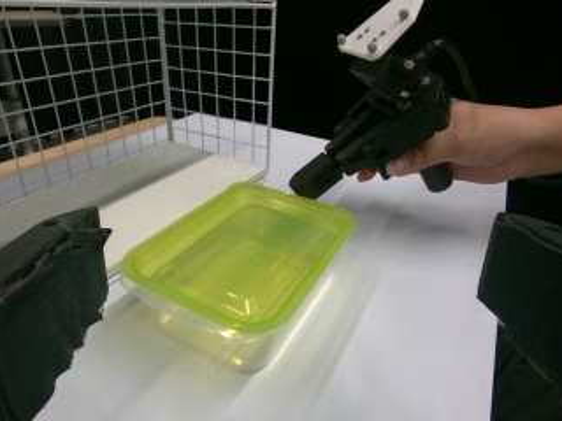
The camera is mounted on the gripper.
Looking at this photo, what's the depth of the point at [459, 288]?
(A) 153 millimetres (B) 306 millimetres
B

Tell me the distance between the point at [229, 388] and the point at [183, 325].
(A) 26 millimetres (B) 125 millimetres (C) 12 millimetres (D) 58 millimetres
D

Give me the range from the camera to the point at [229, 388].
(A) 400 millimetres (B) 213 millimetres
B

